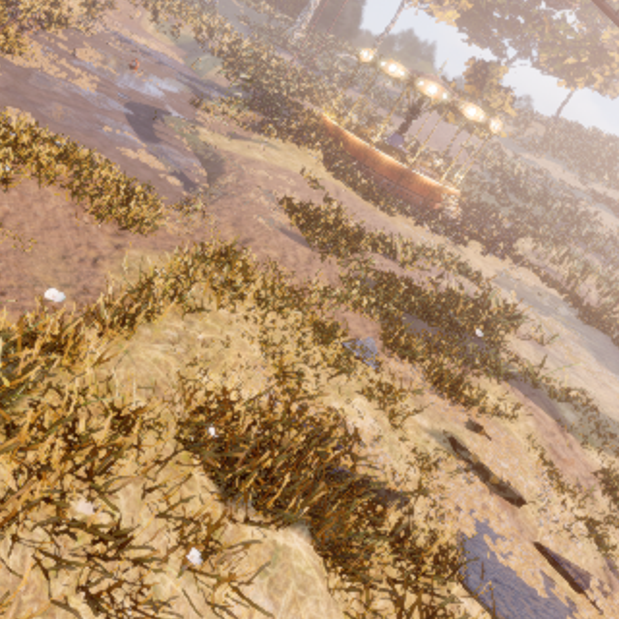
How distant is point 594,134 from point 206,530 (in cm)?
7789

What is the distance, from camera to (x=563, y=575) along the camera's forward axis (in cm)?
919

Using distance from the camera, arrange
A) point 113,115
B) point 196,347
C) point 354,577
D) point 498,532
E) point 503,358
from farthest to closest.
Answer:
1. point 113,115
2. point 503,358
3. point 498,532
4. point 196,347
5. point 354,577

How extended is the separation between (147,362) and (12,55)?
14692 millimetres

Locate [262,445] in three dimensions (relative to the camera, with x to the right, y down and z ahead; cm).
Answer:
(-56, 139, 697)

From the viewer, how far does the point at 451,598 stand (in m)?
6.70

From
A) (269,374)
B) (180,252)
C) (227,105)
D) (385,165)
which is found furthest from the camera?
(385,165)

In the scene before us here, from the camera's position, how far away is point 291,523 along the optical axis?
6.06 metres

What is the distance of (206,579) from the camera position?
17.5ft

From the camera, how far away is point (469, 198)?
127 feet

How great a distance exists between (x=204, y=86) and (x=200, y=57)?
225 inches

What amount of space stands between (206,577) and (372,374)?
17.8 feet

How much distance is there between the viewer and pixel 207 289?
8.79 m

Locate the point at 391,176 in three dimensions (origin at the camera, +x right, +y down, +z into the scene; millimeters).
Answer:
(3685, -6274, 28849)

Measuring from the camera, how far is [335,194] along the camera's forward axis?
841 inches

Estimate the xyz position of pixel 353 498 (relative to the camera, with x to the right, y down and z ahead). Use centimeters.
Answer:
(39, 190, 714)

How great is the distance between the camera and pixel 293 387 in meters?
8.01

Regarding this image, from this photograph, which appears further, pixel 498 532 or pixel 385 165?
pixel 385 165

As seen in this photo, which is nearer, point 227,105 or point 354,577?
point 354,577

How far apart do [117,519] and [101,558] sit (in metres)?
0.35

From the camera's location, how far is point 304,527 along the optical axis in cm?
643

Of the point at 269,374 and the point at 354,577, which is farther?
the point at 269,374

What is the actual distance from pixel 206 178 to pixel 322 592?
12385mm
